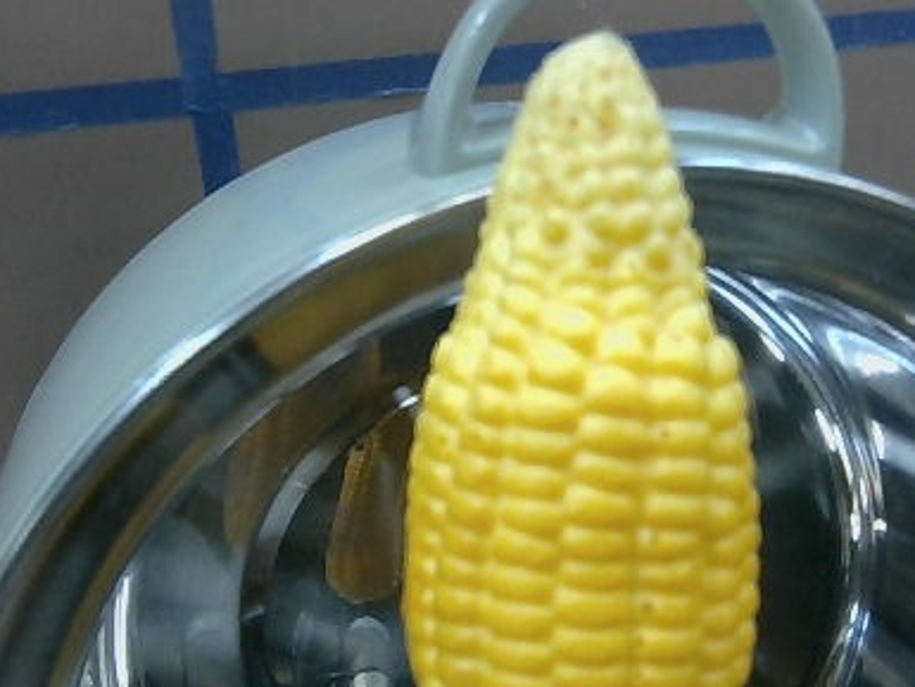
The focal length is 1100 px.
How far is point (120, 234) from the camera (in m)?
0.28
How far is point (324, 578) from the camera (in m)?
0.26
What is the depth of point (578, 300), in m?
0.12
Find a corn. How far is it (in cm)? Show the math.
Pixel: (581, 502)
Edge pixels: (409, 473), (752, 473)
Size in the image = 752 - 409 = 343 px
Actual size: about 4.0 cm
Depth = focal length * actual size / size in the image = 1100 * 4.0 / 343 = 12.8 cm
